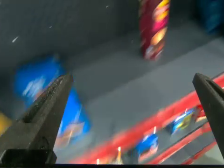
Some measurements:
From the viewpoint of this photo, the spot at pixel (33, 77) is 35.3 cm away.
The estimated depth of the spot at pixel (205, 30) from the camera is 53.1 cm.
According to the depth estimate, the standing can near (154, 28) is 37.9 cm from the camera.
